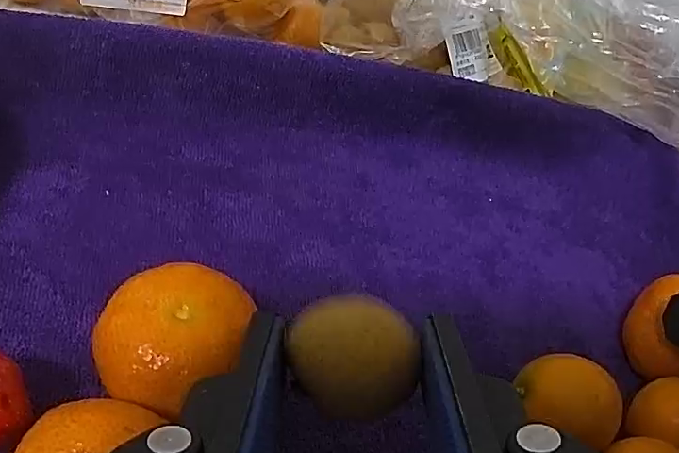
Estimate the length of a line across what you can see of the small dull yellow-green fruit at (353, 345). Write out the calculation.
Actual size ≈ 2.4 cm
Edge pixels: (353, 295), (353, 418)
Apparent size = 418 - 295 = 123 px
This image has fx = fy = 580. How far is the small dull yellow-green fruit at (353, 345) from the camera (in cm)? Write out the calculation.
Depth = focal length × actual size / apparent size = 580 × 2.4 / 123 = 11.3 cm
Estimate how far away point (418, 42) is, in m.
0.260
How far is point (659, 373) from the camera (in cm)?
17.9
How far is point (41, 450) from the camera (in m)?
0.088
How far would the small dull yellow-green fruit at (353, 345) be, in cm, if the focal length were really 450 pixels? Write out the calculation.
Depth = focal length × actual size / apparent size = 450 × 2.4 / 123 = 8.8 cm
